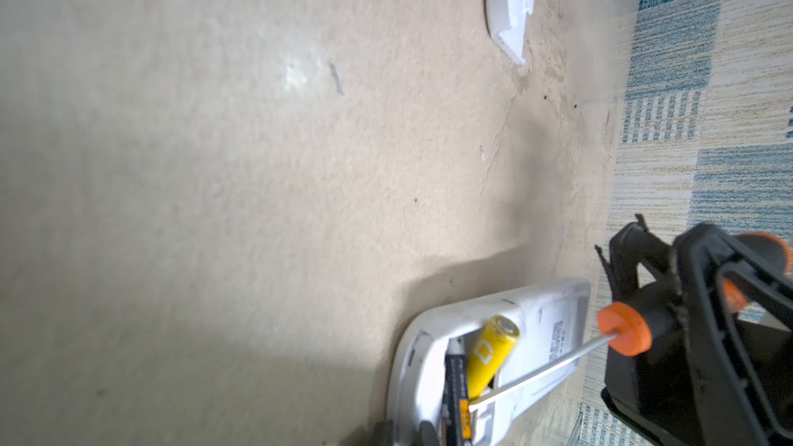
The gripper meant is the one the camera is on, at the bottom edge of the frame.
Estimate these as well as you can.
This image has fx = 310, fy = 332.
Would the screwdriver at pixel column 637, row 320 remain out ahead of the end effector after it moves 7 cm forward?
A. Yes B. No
B
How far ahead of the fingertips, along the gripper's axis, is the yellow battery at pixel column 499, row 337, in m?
0.018 m.
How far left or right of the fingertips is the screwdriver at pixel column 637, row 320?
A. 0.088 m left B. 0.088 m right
B
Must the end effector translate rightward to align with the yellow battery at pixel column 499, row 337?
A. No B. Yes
B
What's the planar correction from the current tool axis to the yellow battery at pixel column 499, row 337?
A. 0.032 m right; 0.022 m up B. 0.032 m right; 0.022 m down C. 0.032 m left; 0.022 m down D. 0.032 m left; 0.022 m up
A
